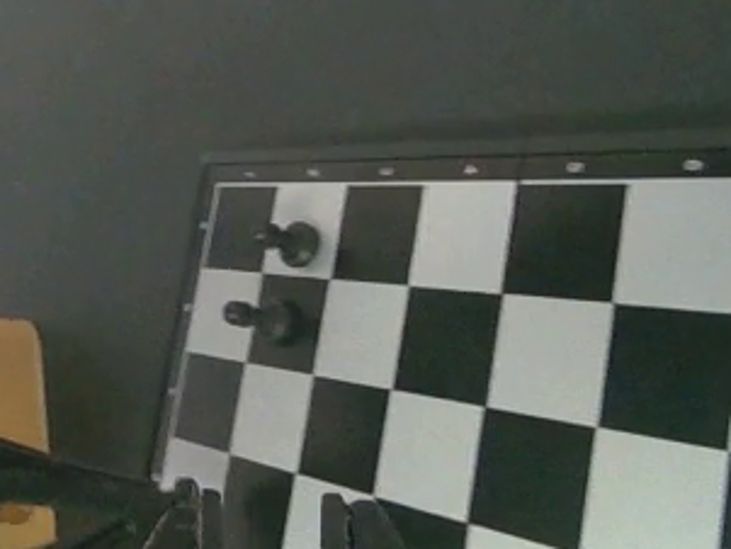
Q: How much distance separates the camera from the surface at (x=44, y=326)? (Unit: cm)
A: 43.9
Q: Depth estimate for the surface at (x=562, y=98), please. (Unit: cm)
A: 29.0
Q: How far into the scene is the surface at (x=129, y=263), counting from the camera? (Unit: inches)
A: 16.0
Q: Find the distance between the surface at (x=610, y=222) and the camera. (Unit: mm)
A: 256
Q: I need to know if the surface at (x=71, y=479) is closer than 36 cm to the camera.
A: Yes
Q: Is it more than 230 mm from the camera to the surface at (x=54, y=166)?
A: Yes
